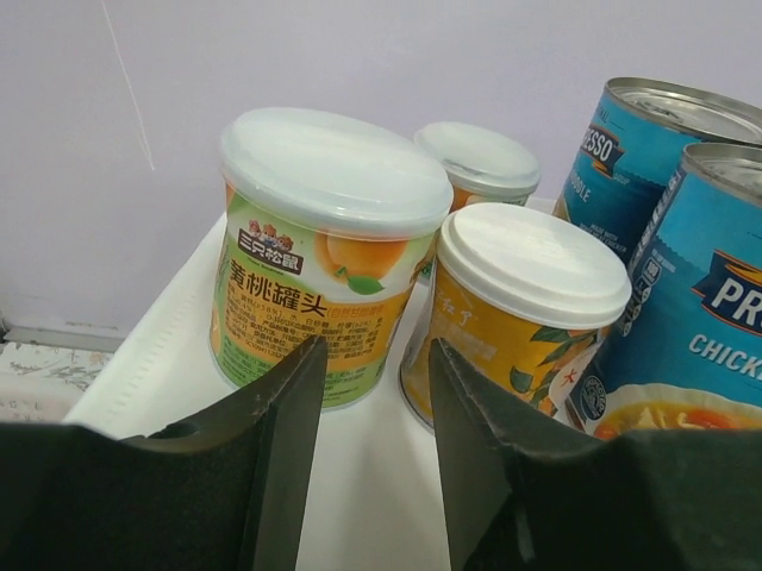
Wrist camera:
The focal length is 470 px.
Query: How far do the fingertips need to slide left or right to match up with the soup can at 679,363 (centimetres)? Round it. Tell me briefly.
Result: Around 10 centimeters right.
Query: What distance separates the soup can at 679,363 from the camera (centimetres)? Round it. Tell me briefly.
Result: Roughly 15 centimeters from the viewpoint.
